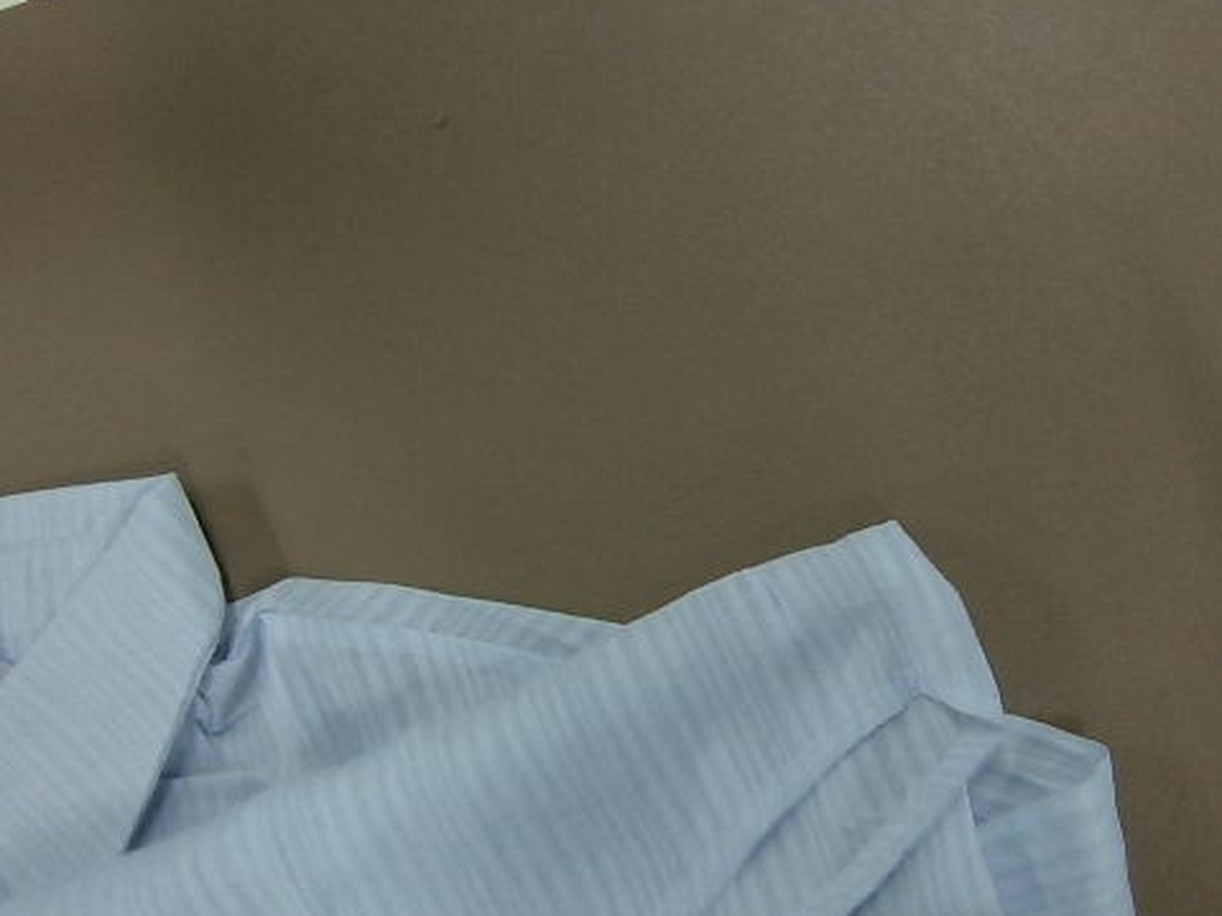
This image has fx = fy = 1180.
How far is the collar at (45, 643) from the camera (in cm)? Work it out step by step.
Real size ≈ 10.0 cm
Endpoints: (45, 491), (45, 881)
Apparent size = 881 - 491 = 390 px
Depth = focal length × real size / apparent size = 1180 × 10.0 / 390 = 30.3 cm
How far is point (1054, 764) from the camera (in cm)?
25.2
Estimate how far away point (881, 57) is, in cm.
28.0
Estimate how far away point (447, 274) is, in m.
0.30
